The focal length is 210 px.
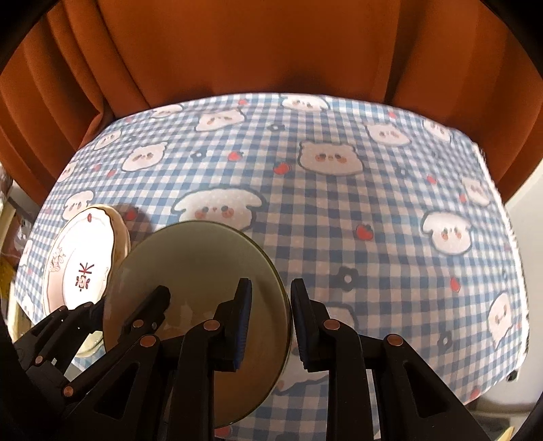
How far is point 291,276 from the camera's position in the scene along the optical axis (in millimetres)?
215

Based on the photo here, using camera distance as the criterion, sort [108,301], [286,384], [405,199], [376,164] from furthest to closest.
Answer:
[376,164] > [405,199] > [286,384] > [108,301]

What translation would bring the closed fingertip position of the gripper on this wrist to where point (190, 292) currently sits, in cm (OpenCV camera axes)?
(-5.9, 0.7, 1.1)

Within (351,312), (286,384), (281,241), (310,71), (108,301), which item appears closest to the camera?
(108,301)

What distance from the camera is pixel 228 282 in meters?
0.13

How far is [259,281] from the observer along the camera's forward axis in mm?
118

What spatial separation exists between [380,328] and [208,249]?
0.19 metres

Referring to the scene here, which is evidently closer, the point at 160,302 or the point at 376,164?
the point at 160,302

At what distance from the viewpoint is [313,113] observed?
1.201 ft

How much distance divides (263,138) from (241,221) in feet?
0.54

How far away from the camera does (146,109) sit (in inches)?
17.17

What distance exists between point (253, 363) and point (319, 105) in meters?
0.46

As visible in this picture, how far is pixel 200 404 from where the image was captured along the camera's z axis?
4.0 cm

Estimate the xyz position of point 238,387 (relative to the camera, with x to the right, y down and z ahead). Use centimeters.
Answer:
(-1.9, 9.2, 9.8)

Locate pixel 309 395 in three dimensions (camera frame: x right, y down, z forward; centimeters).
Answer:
(3.8, 15.7, 15.5)

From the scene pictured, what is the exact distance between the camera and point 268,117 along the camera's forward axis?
0.36 meters

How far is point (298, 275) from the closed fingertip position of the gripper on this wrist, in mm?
92

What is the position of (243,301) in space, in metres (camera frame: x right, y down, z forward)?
(-0.012, 0.032, 0.094)

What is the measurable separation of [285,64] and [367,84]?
184 millimetres

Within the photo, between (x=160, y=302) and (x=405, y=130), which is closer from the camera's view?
(x=160, y=302)

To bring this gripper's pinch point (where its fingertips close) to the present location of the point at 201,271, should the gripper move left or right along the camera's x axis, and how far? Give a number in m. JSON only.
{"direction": "left", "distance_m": 0.049}

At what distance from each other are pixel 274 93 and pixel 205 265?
42.3 centimetres

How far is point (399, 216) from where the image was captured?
0.24 meters

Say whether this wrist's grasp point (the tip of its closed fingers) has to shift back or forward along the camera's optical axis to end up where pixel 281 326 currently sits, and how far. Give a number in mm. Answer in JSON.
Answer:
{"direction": "back", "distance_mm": 28}

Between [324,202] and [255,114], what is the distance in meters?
0.25

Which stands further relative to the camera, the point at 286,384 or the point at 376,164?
the point at 376,164

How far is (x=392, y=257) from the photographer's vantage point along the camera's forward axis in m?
0.22
